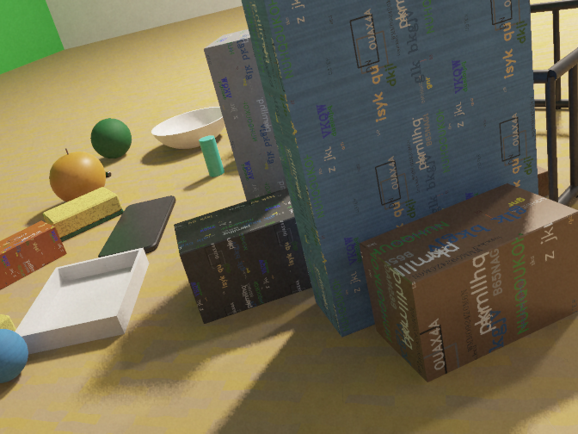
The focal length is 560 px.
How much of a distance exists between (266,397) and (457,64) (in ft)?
0.847

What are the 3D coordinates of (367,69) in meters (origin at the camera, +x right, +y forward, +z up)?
(0.049, 0.357, 0.093)

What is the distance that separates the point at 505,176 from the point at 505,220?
6.0 cm

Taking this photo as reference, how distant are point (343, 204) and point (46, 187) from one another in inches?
29.44

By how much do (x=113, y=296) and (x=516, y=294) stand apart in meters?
0.373

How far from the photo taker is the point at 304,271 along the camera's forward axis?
1.600 ft

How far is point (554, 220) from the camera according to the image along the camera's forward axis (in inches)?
14.26

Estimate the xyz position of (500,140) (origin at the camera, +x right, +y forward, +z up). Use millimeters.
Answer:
(150, 409, 54)

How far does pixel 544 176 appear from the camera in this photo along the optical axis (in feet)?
1.775

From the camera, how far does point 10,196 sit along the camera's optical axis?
3.178 feet

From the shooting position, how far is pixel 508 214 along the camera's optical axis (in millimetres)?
380

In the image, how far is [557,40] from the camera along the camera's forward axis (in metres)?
0.705

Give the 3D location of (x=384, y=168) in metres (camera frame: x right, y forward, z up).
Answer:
(0.065, 0.386, 0.033)

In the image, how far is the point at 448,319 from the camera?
355 mm

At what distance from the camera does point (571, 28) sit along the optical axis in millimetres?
1096

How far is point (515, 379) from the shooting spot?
0.355 metres

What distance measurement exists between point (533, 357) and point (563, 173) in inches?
11.02
